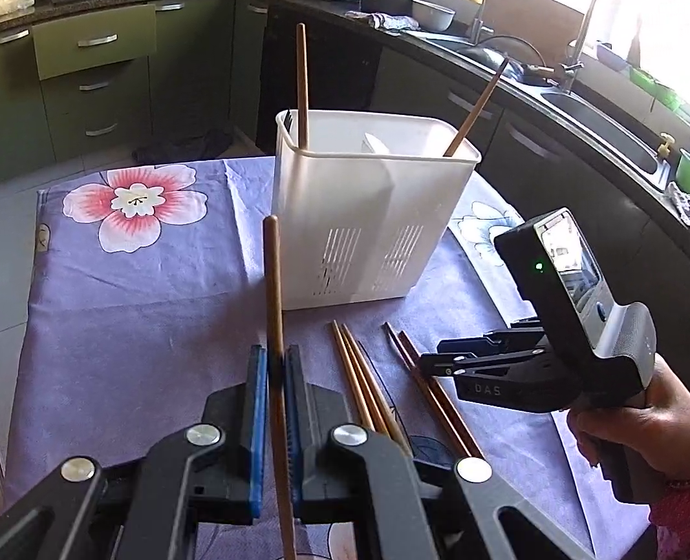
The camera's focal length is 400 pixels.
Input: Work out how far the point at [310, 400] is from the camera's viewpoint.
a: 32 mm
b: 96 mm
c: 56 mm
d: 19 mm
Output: b
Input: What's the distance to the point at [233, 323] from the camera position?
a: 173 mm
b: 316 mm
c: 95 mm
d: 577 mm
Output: b
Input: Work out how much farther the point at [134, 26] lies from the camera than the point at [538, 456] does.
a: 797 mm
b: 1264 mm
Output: a
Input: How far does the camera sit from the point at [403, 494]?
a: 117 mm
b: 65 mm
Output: b
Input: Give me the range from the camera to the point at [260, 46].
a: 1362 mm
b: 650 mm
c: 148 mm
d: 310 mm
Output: a
